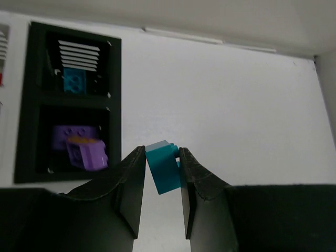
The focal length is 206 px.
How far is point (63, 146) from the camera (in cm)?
26.3
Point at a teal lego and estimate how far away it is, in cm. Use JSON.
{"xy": [163, 168], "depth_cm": 14.0}
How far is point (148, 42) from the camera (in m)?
0.45
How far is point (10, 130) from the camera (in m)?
0.21
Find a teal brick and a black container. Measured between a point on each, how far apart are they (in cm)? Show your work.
Teal brick: at (74, 80), depth ≈ 32.6 cm
Black container: at (115, 105), depth ≈ 25.9 cm
Gap across the image ≈ 9.6 cm
Depth gap = 32.6 - 25.9 = 6.7 cm
Straight-line distance = sqrt(gap across the image^2 + depth gap^2) = sqrt(9.6^2 + 6.7^2) = 11.7 cm
